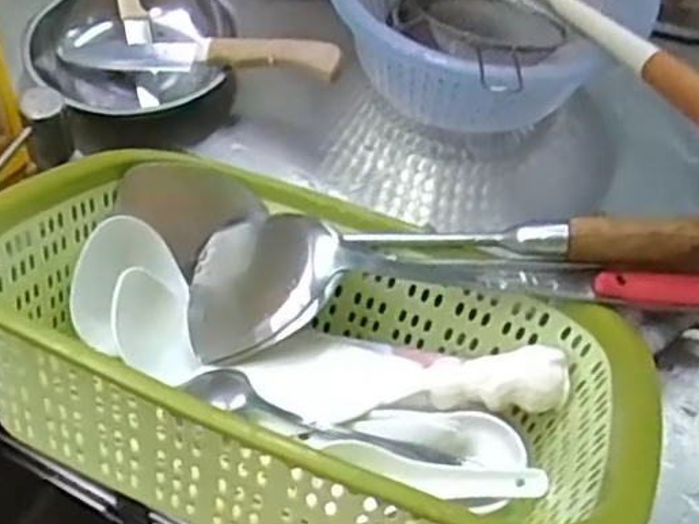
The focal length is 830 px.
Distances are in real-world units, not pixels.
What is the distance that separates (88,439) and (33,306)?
0.111 metres

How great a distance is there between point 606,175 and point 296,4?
0.276 m

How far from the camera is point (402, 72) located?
0.558 m

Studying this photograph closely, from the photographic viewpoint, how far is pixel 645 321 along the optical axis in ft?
1.625

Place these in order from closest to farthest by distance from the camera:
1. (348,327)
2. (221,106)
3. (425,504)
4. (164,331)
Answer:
(425,504)
(164,331)
(348,327)
(221,106)

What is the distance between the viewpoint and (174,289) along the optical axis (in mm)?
497

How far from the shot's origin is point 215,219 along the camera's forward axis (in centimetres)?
54.6

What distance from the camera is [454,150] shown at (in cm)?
59.1

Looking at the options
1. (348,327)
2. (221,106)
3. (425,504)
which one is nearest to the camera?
(425,504)

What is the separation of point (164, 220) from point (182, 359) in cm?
12.1

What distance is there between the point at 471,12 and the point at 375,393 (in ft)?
1.068

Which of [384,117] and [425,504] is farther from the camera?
[384,117]

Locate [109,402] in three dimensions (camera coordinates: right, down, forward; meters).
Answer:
(-0.103, 0.060, 0.341)

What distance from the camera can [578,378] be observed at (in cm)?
47.2

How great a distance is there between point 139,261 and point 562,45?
1.107 feet

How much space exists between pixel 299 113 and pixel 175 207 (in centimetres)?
11.6

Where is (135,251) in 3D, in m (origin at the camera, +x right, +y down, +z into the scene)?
(-0.128, -0.006, 0.483)

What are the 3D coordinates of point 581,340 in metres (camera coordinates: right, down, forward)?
(0.130, 0.046, 0.482)

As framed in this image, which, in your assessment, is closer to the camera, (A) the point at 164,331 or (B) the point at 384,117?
(A) the point at 164,331

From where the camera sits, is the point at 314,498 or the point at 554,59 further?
the point at 554,59

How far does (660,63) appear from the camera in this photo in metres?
0.488

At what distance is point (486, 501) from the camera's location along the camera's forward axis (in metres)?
0.423

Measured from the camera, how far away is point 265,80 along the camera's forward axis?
617 millimetres
